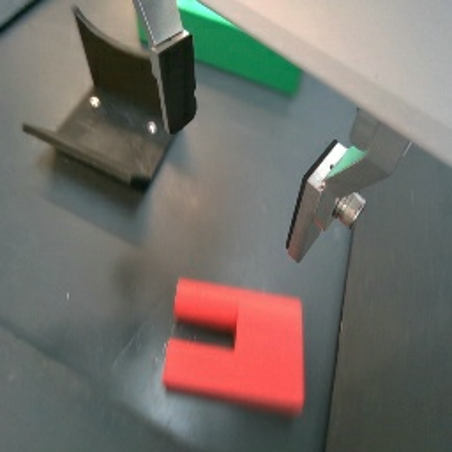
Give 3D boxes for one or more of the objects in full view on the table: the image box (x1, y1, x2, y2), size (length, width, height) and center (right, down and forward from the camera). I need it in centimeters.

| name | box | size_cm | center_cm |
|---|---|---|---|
| red U-shaped block | [162, 279, 304, 415] | [9.8, 7.1, 2.4] | [0.8, 6.7, 21.7] |

